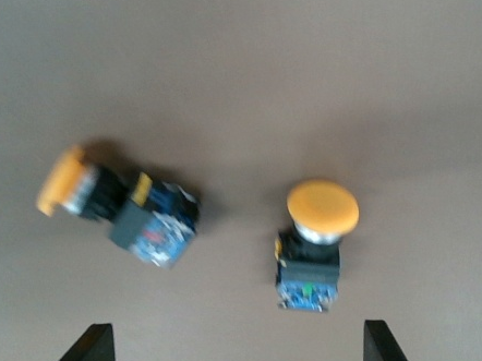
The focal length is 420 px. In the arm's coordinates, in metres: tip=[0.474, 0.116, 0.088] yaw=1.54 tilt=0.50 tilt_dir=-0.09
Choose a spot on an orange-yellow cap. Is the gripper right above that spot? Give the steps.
Orange-yellow cap: pixel (67, 171)
Where the gripper would land: (254, 186)
Offset right in the image ≈ -0.093 m
Offset up in the image ≈ 0.026 m
Image right, in the arm's axes = (cos(yaw), sin(yaw)) = (cos(1.54), sin(1.54)) = (0.031, 1.000)
Image up, in the arm's axes = (-sin(yaw), cos(yaw)) = (-1.000, 0.031)
Move = offset right * image right + offset up * image up = -0.093 * (0.031, 1.000) + 0.026 * (-1.000, 0.031) = (-0.029, -0.092) m
Goal = tip + move = (0.474, 0.116) + (-0.029, -0.092) = (0.445, 0.024) m
Distance to move = sqrt((-0.029)^2 + (-0.092)^2) = 0.096 m
Lined up (within 0.02 m)? 0.096 >= 0.02, so no
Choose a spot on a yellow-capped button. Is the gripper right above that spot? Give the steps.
Yellow-capped button: pixel (322, 205)
Where the gripper would land: (254, 186)
Offset right in the image ≈ 0.037 m
Offset up in the image ≈ 0.002 m
Image right, in the arm's axes = (cos(yaw), sin(yaw)) = (cos(1.54), sin(1.54)) = (0.031, 1.000)
Image up, in the arm's axes = (-sin(yaw), cos(yaw)) = (-1.000, 0.031)
Move = offset right * image right + offset up * image up = 0.037 * (0.031, 1.000) + 0.002 * (-1.000, 0.031) = (-0.001, 0.037) m
Goal = tip + move = (0.474, 0.116) + (-0.001, 0.037) = (0.473, 0.153) m
Distance to move = sqrt((-0.001)^2 + 0.037^2) = 0.037 m
Lined up (within 0.02 m)? 0.037 >= 0.02, so no
